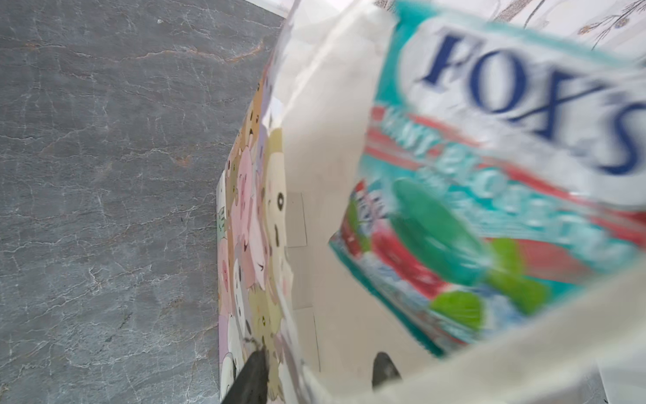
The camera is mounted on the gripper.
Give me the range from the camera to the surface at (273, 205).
0.093 metres.

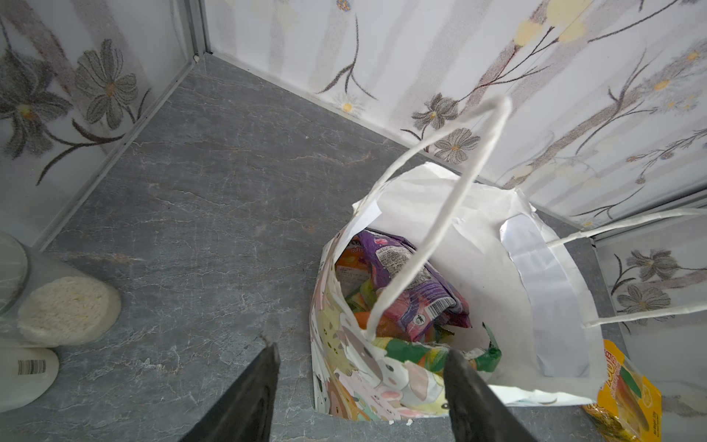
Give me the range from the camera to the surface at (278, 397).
0.310 metres.

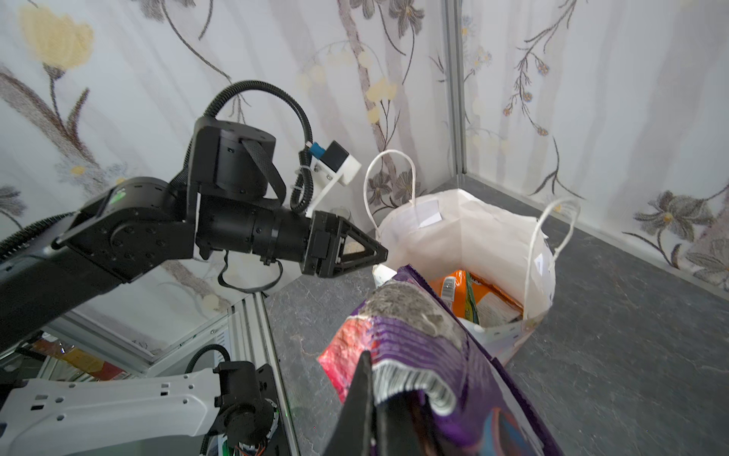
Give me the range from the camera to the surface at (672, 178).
0.449 metres.

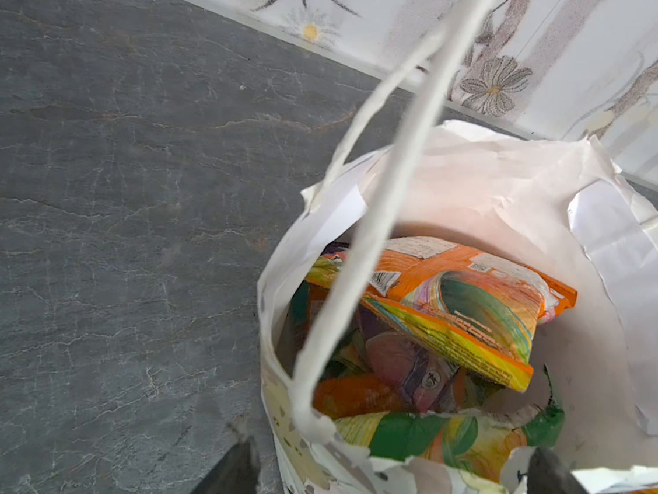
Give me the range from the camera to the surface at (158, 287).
0.364 metres.

